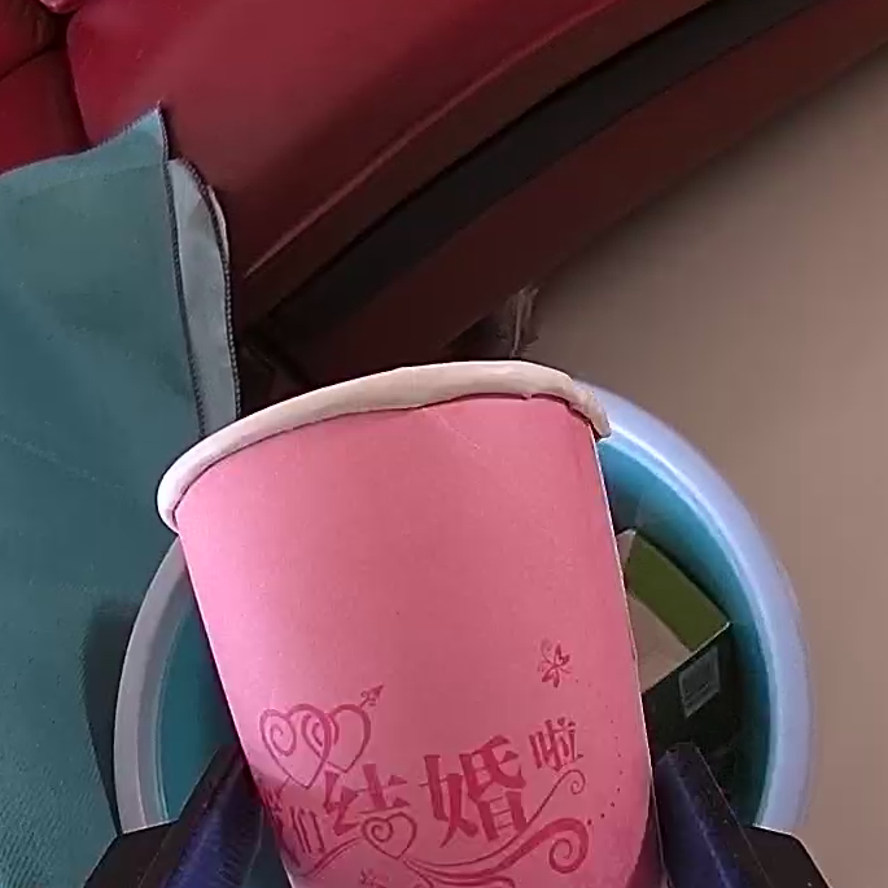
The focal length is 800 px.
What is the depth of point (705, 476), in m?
0.220
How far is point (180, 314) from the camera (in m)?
0.439
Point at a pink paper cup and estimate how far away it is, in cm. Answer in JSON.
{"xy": [401, 555], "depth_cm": 9.0}
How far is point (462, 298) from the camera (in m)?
0.616
